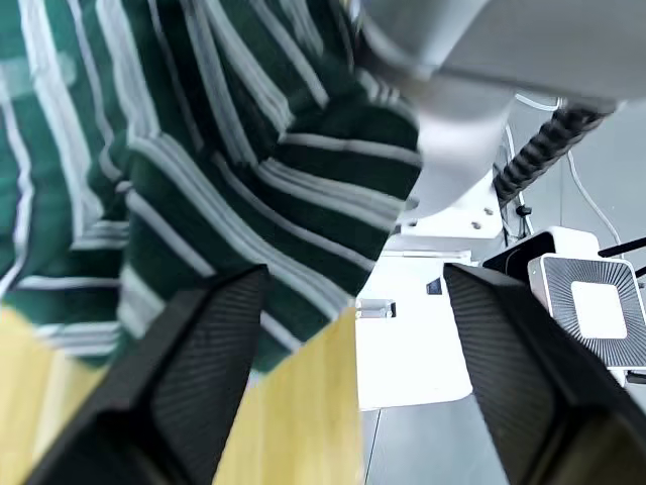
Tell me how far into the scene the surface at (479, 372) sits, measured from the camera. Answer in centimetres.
about 7.8 cm
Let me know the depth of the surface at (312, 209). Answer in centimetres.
about 12.0 cm
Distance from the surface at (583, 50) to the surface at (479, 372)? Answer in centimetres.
about 9.2 cm
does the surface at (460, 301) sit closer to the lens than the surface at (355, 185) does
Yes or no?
yes
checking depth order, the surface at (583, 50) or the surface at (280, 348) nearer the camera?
the surface at (583, 50)
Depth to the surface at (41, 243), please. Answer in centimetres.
about 12.1 cm
